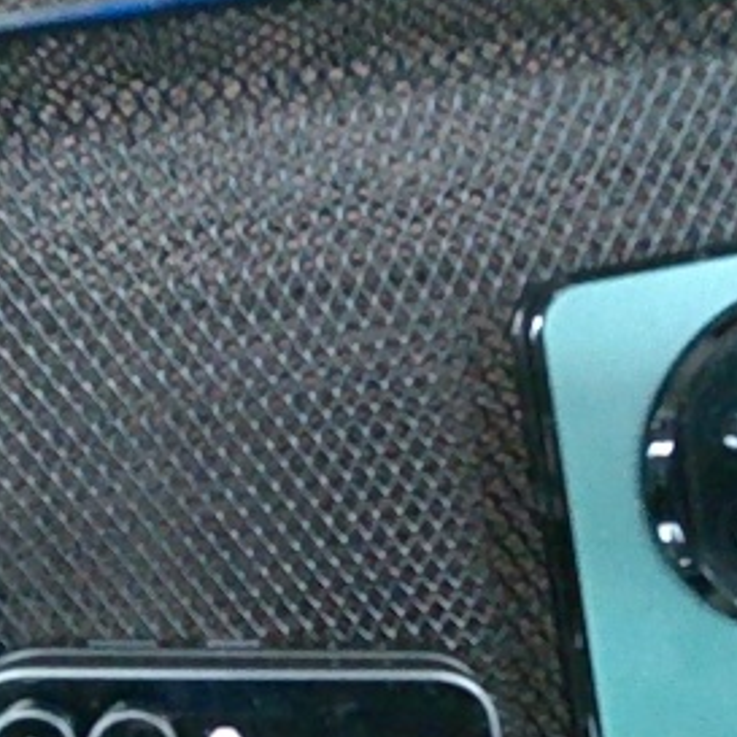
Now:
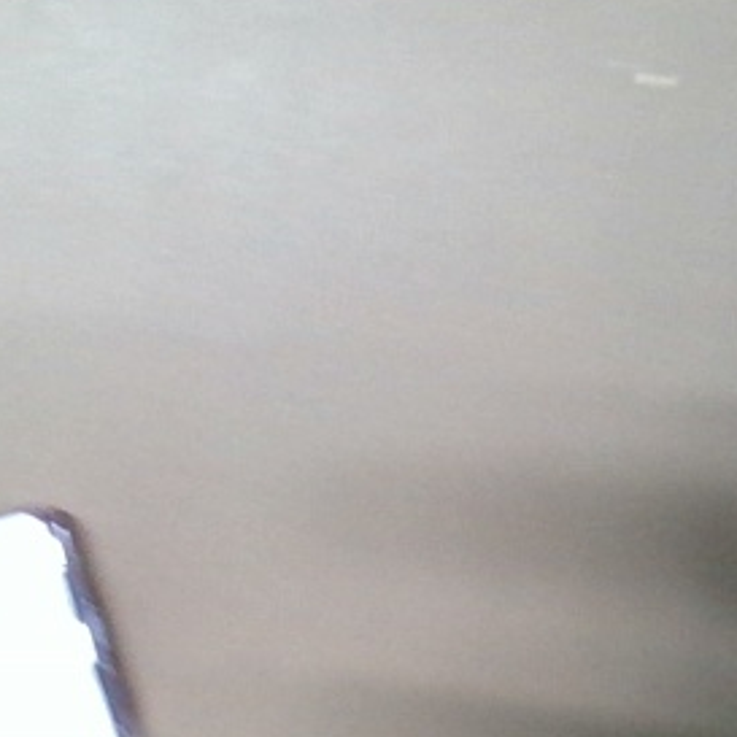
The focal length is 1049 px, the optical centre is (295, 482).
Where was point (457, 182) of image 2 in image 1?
out of view
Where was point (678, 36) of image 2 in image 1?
out of view
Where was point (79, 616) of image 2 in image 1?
out of view
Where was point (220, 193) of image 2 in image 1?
out of view
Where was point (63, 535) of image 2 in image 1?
out of view
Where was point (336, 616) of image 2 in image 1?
out of view
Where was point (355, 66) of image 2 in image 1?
out of view
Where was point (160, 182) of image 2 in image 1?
out of view
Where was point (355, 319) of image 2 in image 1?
out of view
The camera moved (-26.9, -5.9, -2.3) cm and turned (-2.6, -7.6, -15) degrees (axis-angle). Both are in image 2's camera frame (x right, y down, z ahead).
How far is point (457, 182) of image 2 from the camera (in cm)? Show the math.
Match in image 1: out of view, so can't triangulate
Estimated depth ≈ 30.9 cm
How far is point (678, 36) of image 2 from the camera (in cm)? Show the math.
Match in image 1: out of view, so can't triangulate
Estimated depth ≈ 29.2 cm
